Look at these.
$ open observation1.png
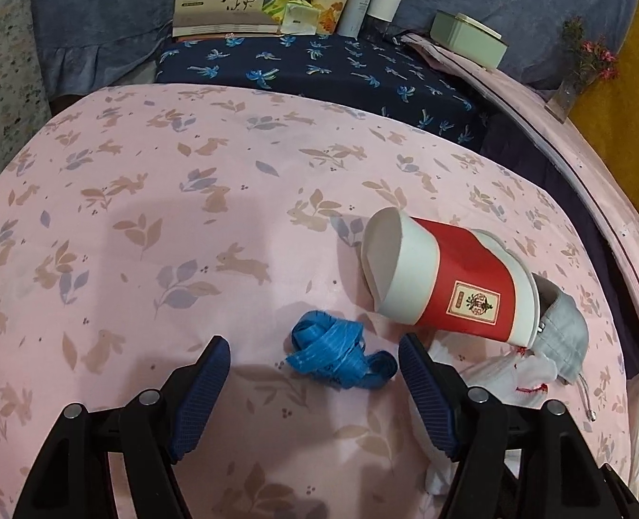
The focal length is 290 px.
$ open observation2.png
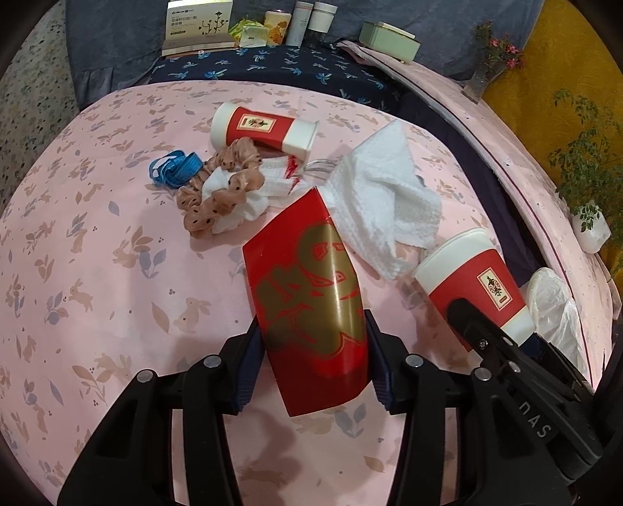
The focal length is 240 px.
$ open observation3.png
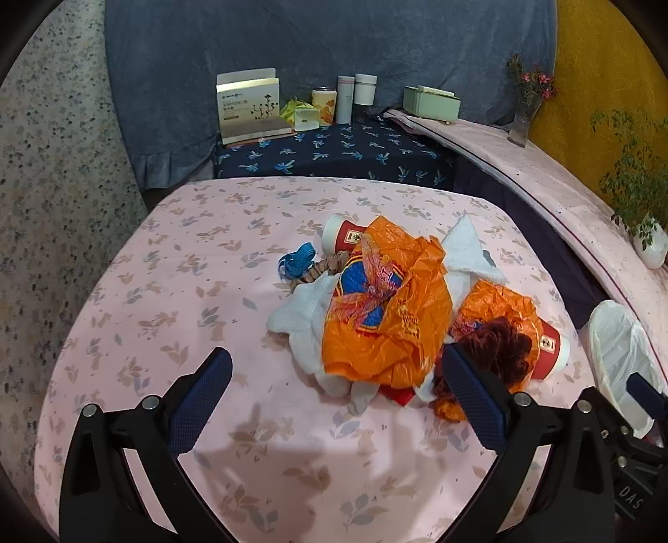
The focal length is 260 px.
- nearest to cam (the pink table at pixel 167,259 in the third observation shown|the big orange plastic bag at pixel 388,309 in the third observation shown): the big orange plastic bag
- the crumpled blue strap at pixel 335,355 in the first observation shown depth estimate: 9.9 cm
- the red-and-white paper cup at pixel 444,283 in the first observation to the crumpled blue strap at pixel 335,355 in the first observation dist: 5.2 cm
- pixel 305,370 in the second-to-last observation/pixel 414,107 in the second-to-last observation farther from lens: pixel 414,107 in the second-to-last observation
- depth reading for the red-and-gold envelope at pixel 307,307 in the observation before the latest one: 9.4 cm
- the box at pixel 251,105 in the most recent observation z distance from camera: 67.6 cm
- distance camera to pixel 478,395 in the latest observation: 7.3 cm
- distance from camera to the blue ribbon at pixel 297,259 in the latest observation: 24.2 cm
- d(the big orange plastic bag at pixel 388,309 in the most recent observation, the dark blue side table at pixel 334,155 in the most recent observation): 53.7 cm
